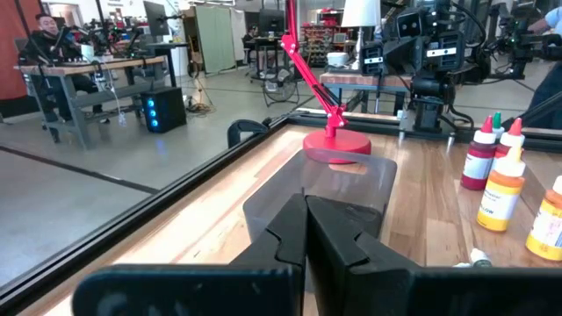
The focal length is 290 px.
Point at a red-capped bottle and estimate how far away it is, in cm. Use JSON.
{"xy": [480, 154], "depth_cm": 44.0}
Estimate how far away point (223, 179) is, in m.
0.525
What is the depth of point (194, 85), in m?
5.542
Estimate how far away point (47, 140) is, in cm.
350.2
